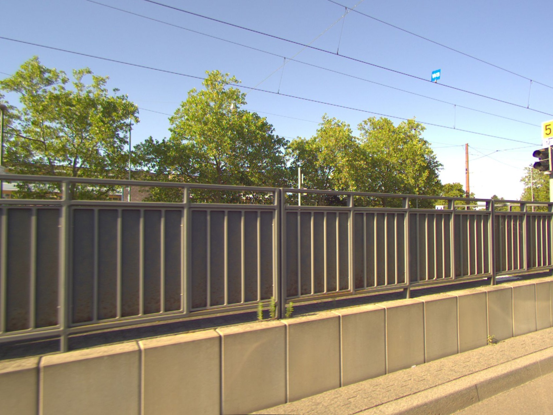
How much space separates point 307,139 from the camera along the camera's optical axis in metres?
38.0

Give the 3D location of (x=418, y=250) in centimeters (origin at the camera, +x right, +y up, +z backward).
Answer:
(140, -41, -342)

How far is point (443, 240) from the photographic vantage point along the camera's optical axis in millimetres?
3687

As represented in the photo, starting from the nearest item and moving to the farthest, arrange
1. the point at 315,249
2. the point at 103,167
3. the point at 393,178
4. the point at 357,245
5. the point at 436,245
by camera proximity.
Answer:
the point at 315,249 < the point at 357,245 < the point at 436,245 < the point at 103,167 < the point at 393,178

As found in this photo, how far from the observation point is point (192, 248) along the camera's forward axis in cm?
228

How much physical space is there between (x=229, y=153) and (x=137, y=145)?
7854 mm

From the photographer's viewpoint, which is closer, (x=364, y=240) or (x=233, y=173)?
(x=364, y=240)

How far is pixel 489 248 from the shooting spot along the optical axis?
410 cm

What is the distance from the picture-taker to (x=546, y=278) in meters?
4.43

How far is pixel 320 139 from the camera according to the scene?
33.1 m

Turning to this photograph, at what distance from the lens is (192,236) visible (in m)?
2.28

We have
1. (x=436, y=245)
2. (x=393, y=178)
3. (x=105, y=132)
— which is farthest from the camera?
(x=393, y=178)

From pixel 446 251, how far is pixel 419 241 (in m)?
0.41

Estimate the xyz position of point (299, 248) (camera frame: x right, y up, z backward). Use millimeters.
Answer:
(180, -318, -2749)

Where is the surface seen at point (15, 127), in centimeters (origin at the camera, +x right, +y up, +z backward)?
(-1786, 526, -2265)

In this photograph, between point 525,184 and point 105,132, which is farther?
point 525,184

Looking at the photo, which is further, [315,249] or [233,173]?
[233,173]

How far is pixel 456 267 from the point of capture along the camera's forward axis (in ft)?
12.3

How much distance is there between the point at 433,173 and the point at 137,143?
32.6 m

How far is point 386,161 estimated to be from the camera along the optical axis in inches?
1727

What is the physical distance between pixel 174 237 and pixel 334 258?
4.48ft

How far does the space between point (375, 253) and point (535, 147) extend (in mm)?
7741

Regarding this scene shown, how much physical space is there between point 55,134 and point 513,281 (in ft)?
99.9
